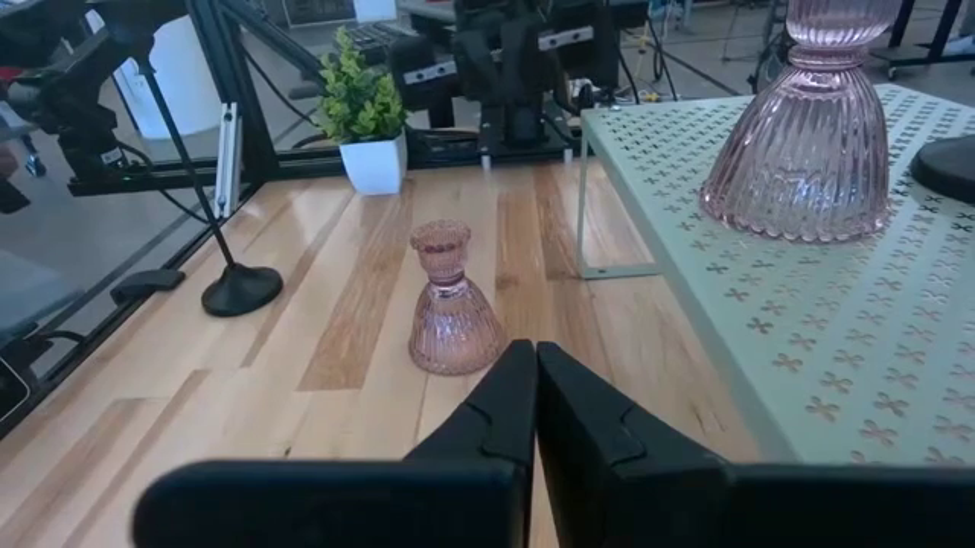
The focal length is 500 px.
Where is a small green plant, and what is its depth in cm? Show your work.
Position in the image: (360, 107)
Edges: (325, 70), (390, 138)
Span in the image = √((390 − 325)² + (138 − 70)²) = 94 px
Actual span ≈ 9.8 cm
Depth = focal length × actual span ÷ span in the image = 500 × 9.8 ÷ 94 = 52.1 cm
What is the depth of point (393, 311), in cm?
39.9
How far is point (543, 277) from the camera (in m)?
0.420
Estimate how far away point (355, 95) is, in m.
0.535
